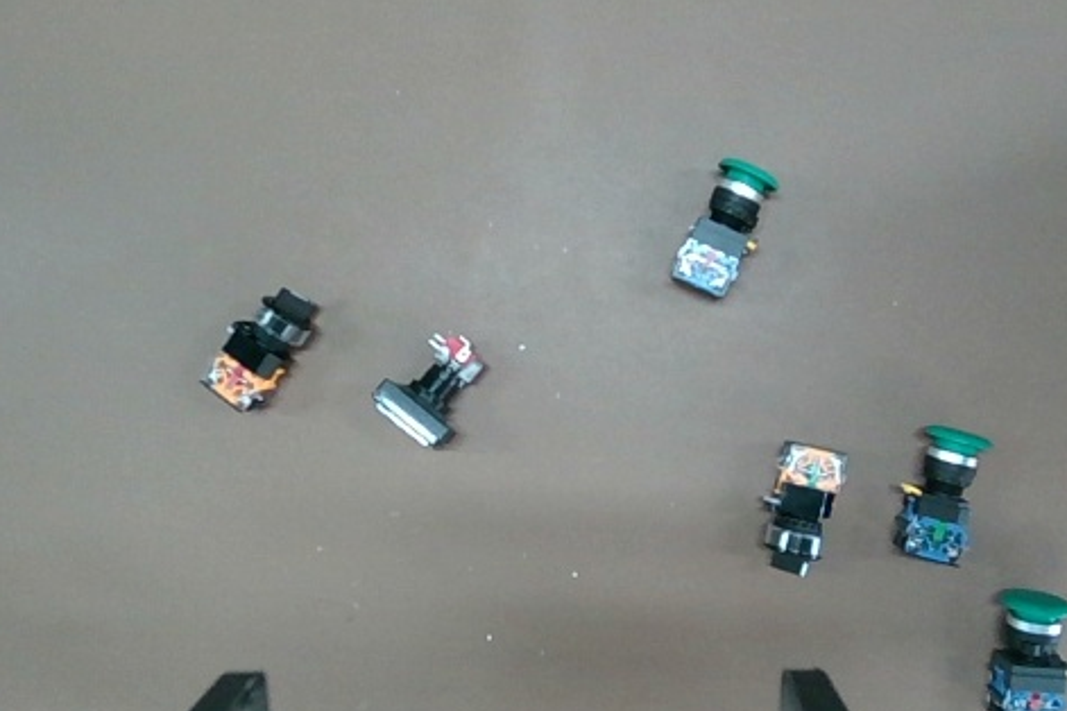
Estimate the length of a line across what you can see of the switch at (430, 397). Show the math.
Real size ≈ 6.2 cm
Edge pixels: (399, 426), (476, 356)
Size in pixels = √((476 − 399)² + (426 − 356)²) = 104 px
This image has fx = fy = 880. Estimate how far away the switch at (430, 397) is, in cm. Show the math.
Depth = focal length × real size / size in pixels = 880 × 6.2 / 104 = 52.5 cm
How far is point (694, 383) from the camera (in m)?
0.541
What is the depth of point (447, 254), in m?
0.549
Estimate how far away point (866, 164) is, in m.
0.533
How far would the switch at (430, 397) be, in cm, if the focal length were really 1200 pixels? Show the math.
Depth = focal length × real size / size in pixels = 1200 × 6.2 / 104 = 71.5 cm
